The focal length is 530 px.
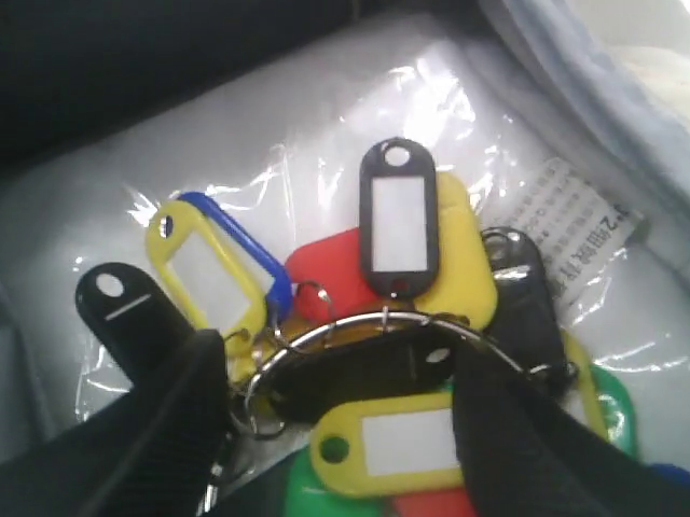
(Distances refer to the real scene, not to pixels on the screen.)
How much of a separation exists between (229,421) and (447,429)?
48mm

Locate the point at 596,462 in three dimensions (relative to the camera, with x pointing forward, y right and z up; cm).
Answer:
(7.3, 3.4, -3.1)

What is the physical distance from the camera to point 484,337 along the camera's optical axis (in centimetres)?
11.7

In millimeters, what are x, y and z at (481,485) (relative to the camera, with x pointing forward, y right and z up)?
(96, 25, -45)

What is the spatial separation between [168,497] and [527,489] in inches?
2.08

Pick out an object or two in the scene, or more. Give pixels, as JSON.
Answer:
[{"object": "metal ring", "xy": [357, 319]}, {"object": "white paper label", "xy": [571, 232]}, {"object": "key tags", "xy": [399, 221]}]

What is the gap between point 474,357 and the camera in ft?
0.350

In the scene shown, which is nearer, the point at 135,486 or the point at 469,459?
the point at 135,486

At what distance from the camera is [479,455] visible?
0.321ft

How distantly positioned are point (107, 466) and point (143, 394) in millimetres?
21

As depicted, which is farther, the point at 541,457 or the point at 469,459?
the point at 469,459

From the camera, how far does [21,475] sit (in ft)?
0.209

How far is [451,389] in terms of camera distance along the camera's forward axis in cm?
11.8

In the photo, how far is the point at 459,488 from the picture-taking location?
0.107 m

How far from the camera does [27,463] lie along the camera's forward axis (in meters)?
0.067

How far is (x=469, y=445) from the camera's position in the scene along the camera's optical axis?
103 mm
